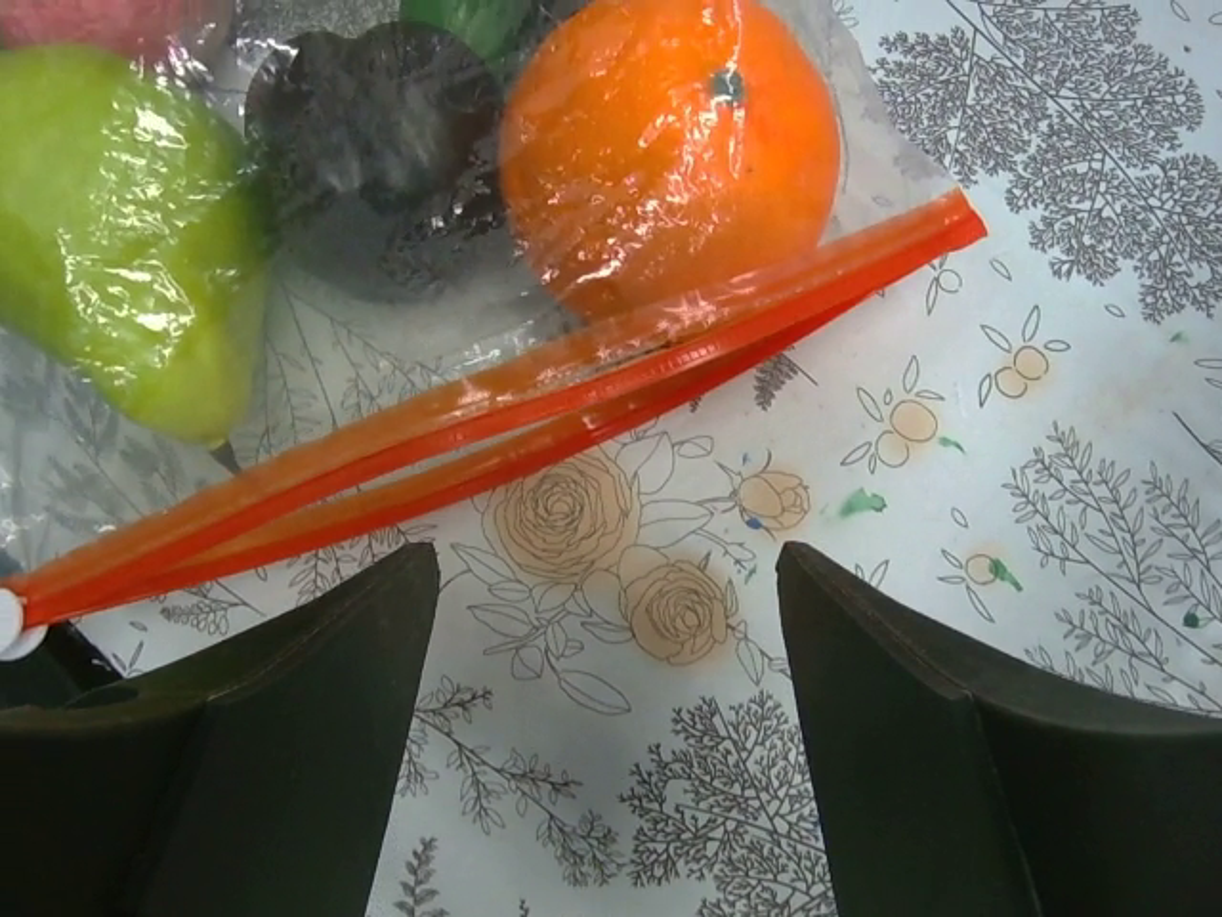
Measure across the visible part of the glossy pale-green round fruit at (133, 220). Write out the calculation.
Actual span: about 7.5 cm
Opposite edges: (133, 69), (133, 419)
Span in pixels = 419 - 69 = 350 px
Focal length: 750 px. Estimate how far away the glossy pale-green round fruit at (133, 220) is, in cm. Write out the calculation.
Distance = focal length * actual span / span in pixels = 750 * 7.5 / 350 = 16.1 cm
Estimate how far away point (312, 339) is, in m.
0.211
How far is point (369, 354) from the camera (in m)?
0.210
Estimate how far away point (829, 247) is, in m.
0.161
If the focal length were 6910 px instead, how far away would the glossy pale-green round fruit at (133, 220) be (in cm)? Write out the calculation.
Distance = focal length * actual span / span in pixels = 6910 * 7.5 / 350 = 148.1 cm
